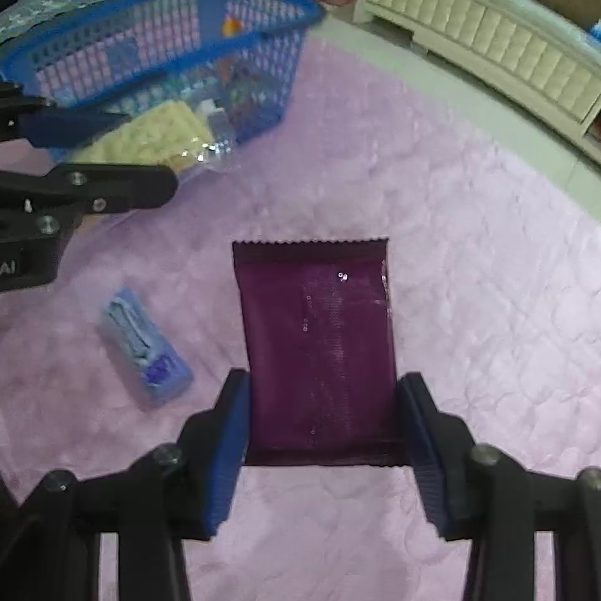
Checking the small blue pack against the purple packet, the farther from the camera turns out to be the small blue pack.
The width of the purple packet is 1.8 inches.
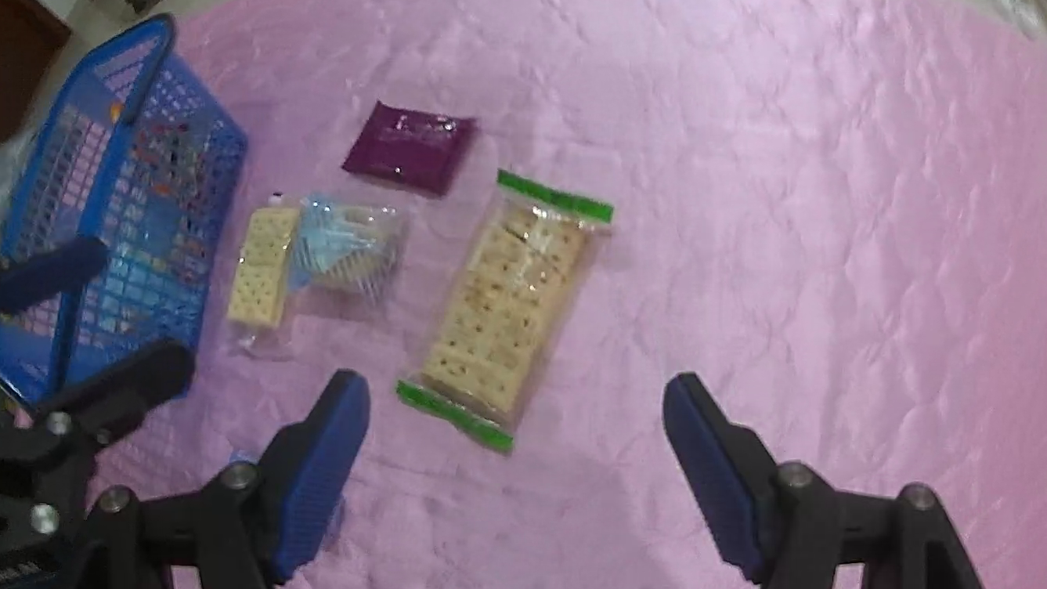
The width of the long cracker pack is 2.1 inches.
